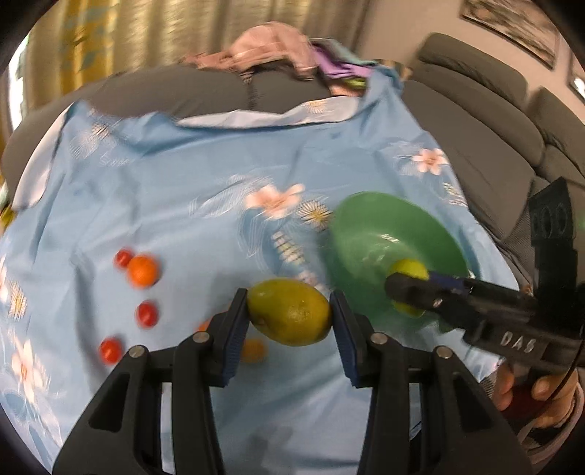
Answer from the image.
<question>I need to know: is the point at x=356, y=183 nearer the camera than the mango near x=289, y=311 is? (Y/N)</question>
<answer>N</answer>
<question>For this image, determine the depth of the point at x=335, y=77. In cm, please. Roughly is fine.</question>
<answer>54 centimeters</answer>
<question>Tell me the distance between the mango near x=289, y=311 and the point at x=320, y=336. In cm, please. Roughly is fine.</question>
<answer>2 centimeters</answer>
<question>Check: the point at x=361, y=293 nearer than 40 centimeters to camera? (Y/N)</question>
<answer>Y</answer>
